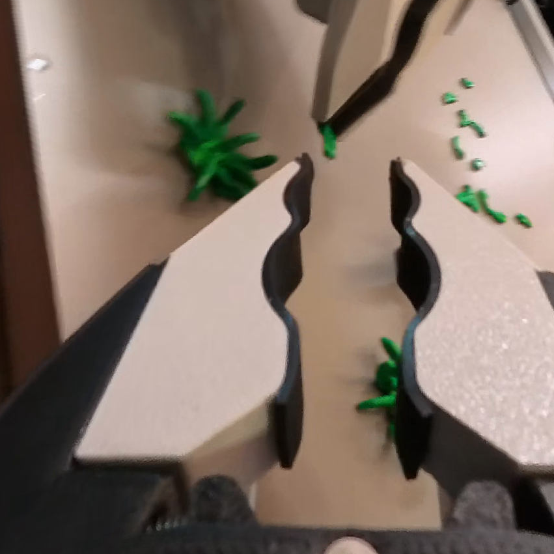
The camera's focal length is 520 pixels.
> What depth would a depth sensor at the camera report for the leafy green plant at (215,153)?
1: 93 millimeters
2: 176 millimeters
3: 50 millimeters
2
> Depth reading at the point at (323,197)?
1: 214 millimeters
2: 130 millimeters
1
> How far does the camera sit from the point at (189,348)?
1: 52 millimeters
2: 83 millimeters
2
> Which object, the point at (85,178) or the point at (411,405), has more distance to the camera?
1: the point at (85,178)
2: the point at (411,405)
1
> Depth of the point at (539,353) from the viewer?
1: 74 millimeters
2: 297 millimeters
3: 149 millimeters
1
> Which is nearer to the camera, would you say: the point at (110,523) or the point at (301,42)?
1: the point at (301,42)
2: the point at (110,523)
2
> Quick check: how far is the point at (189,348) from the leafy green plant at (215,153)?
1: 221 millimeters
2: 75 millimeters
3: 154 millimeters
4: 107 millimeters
4
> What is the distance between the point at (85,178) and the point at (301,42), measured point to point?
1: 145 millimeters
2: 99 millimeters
1
